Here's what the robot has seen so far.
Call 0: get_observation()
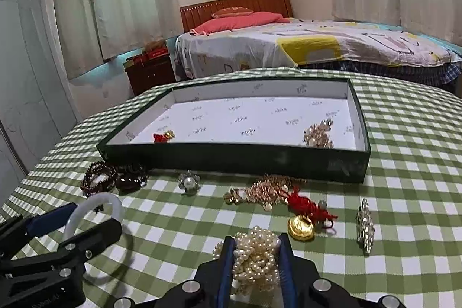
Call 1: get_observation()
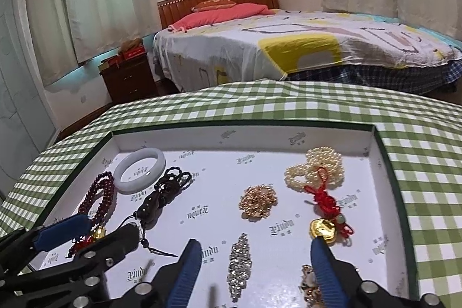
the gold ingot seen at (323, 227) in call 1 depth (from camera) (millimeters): 153
